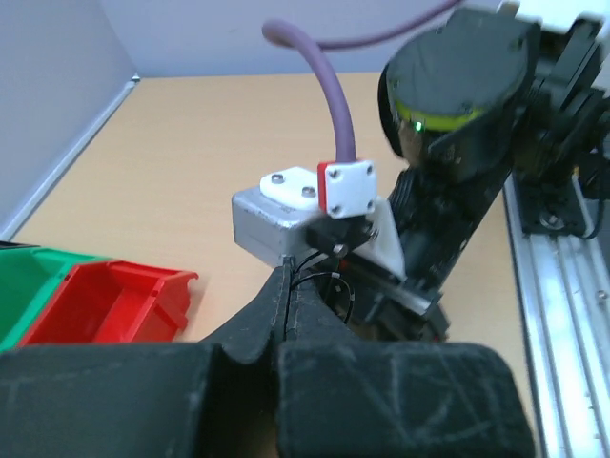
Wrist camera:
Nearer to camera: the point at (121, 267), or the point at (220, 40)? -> the point at (121, 267)
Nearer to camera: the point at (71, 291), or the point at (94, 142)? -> the point at (71, 291)
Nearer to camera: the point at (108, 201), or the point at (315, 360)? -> the point at (315, 360)
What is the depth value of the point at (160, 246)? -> 0.513 metres
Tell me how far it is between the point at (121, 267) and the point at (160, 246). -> 0.075 metres
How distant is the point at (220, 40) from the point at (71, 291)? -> 0.570 metres
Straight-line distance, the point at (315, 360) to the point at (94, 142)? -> 0.793 metres
